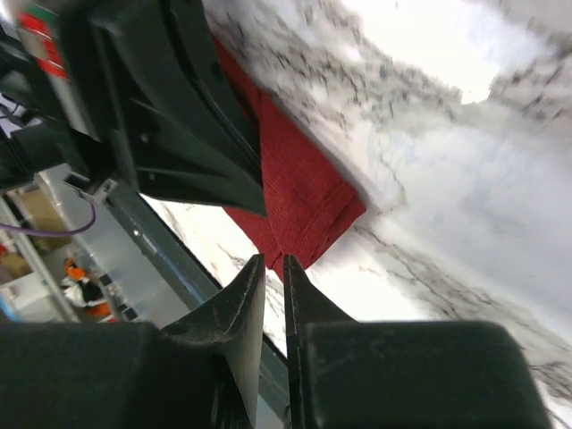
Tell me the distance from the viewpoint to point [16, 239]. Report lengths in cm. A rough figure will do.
Roughly 218 centimetres.

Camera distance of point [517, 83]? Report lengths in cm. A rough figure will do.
Its depth is about 10 centimetres.

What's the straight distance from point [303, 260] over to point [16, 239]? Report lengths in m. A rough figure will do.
They're about 2.64 metres apart.

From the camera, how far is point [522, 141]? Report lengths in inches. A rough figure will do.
Point [522, 141] sits about 4 inches away.

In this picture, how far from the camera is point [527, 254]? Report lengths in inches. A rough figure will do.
It's about 5 inches away.

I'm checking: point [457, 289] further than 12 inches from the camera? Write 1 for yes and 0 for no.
0

